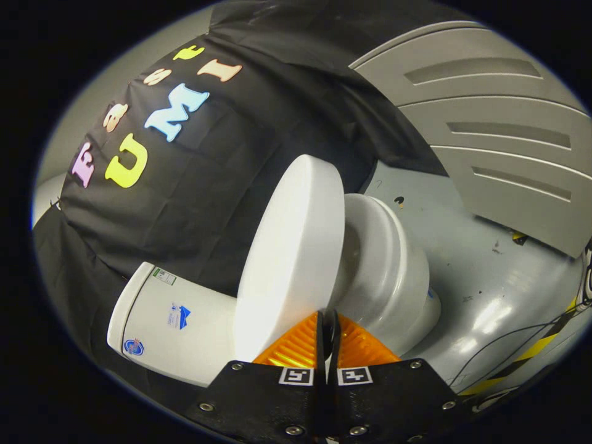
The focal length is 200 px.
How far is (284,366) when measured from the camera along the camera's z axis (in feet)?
0.23

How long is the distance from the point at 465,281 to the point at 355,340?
1.513 ft

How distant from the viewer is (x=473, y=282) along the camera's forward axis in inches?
12.64

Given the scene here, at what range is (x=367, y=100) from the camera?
0.76 metres

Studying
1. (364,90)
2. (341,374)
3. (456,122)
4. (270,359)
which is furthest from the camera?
(364,90)

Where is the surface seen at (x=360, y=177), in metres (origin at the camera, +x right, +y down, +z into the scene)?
(0.333, -0.272, 1.008)

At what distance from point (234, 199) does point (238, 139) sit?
13.34 inches

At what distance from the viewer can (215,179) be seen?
918 millimetres

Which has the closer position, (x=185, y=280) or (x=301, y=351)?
(x=301, y=351)

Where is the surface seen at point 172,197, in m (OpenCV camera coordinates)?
(-0.651, -0.153, 0.912)

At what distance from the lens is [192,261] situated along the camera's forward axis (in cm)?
97.1

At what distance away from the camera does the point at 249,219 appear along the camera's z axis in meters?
0.97

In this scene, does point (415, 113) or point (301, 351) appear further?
point (415, 113)

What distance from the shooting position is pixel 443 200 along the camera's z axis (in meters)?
0.53

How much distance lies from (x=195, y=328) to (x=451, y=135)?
0.60 meters

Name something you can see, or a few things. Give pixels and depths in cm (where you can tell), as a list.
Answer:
- bowl [388, 271]
- toilet lid [294, 259]
- tank [176, 320]: 30.2 cm
- grey floor [485, 271]: 30.7 cm

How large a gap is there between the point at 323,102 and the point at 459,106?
0.92m

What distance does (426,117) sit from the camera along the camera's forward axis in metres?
0.23
